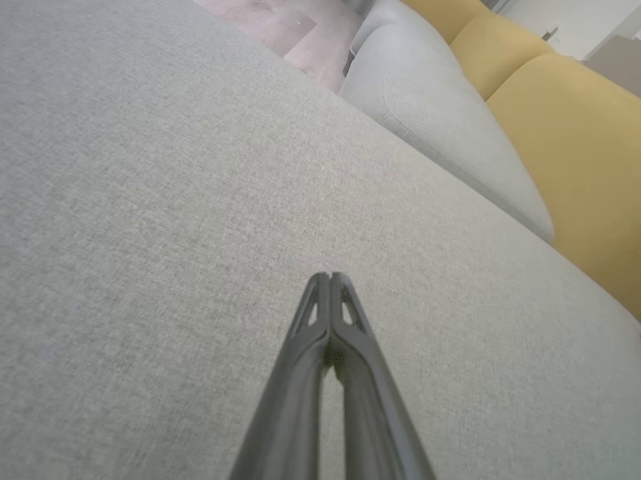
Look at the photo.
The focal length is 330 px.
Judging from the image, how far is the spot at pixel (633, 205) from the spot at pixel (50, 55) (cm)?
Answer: Roughly 99.0cm
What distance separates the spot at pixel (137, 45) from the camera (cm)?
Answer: Roughly 25.1cm
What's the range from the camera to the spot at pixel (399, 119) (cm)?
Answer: Roughly 64.4cm
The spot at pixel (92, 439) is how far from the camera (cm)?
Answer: Roughly 11.1cm
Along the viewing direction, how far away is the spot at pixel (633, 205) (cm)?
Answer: Roughly 68.6cm
